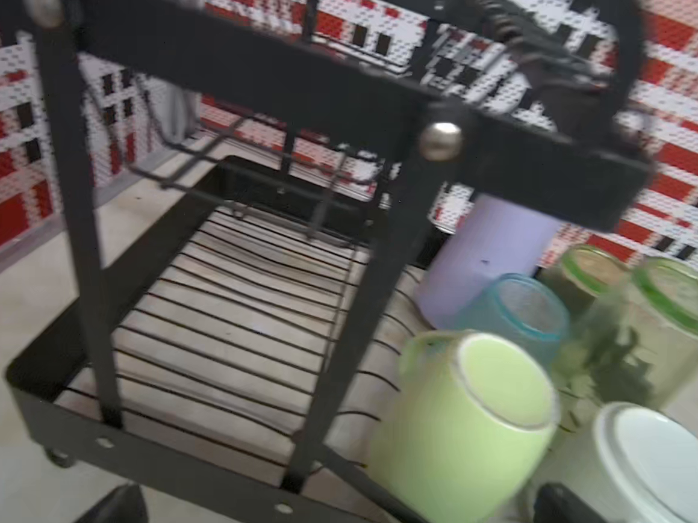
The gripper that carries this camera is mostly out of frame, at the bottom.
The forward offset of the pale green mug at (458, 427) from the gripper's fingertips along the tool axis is 8.8 cm.
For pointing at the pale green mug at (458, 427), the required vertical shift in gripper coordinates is down.
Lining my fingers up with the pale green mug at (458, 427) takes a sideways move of 6.2 cm right.
